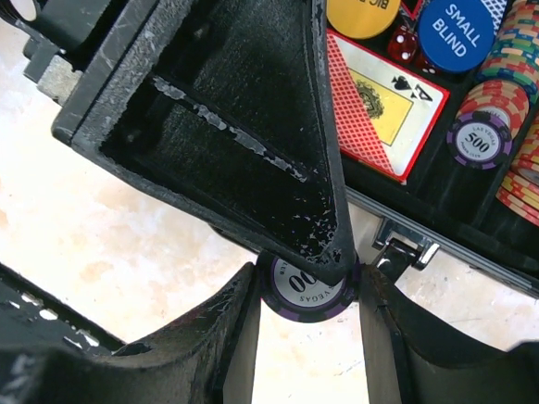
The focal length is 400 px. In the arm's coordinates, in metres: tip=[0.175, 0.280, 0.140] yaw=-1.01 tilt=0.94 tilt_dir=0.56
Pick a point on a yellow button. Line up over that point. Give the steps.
Yellow button: pixel (361, 9)
Going straight down, the gripper lands at: (314, 271)
Error right in the picture ≈ 0.026 m
Error up in the picture ≈ 0.154 m
Picture right, in the arm's axes = (cos(yaw), sin(yaw)) = (cos(-1.01), sin(-1.01)) = (0.532, -0.847)
Picture up, in the arm's axes = (-sin(yaw), cos(yaw)) = (0.847, 0.532)
Move = error right * picture right + error up * picture up = 0.026 * (0.532, -0.847) + 0.154 * (0.847, 0.532) = (0.144, 0.060) m
Target = tip + move = (0.175, 0.280) + (0.144, 0.060) = (0.319, 0.340) m
Length of the move = sqrt(0.144^2 + 0.060^2) = 0.156 m
Lined up to begin with (within 0.02 m)? 0.156 >= 0.02, so no
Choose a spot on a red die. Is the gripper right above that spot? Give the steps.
Red die: pixel (402, 46)
Going straight down, the gripper lands at: (314, 271)
Error right in the picture ≈ 0.053 m
Error up in the picture ≈ 0.135 m
Picture right, in the arm's axes = (cos(yaw), sin(yaw)) = (cos(-1.01), sin(-1.01)) = (0.532, -0.847)
Picture up, in the arm's axes = (-sin(yaw), cos(yaw)) = (0.847, 0.532)
Move = error right * picture right + error up * picture up = 0.053 * (0.532, -0.847) + 0.135 * (0.847, 0.532) = (0.143, 0.027) m
Target = tip + move = (0.175, 0.280) + (0.143, 0.027) = (0.318, 0.307) m
Length of the move = sqrt(0.143^2 + 0.027^2) = 0.146 m
Lined up (within 0.02 m)? 0.146 >= 0.02, so no
